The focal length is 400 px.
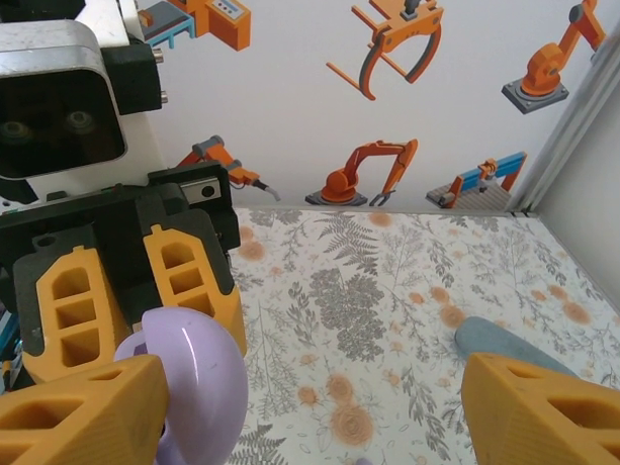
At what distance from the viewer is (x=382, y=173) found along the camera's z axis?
2.496 feet

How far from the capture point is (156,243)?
146 millimetres

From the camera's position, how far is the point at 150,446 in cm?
8.7

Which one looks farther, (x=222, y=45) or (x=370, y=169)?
(x=370, y=169)

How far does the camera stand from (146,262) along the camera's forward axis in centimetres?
17.8

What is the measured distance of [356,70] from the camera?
622 mm

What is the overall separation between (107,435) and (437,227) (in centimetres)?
69.2

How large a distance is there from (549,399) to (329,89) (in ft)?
2.047

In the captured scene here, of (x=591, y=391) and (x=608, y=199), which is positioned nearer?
(x=591, y=391)

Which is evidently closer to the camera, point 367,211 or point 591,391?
point 591,391

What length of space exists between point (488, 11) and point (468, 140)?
0.720 ft

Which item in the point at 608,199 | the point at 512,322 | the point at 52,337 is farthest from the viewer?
the point at 608,199

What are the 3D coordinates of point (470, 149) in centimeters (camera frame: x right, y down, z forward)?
(30.4, -15.8, 74.6)

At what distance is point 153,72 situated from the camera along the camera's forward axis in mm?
135

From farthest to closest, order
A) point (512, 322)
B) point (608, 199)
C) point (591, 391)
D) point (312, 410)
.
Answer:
point (608, 199) → point (512, 322) → point (312, 410) → point (591, 391)

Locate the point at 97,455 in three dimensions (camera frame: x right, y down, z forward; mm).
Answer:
(-36, 38, 67)

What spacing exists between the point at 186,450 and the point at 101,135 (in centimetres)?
9.2

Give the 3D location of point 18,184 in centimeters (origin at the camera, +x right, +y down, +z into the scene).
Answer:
(-11.3, -1.9, 15.4)

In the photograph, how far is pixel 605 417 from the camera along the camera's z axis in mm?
70

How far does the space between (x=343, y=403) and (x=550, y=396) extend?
407mm

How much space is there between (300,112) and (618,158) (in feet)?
1.813

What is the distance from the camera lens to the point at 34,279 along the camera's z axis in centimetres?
13.2

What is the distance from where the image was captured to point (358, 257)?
625 millimetres
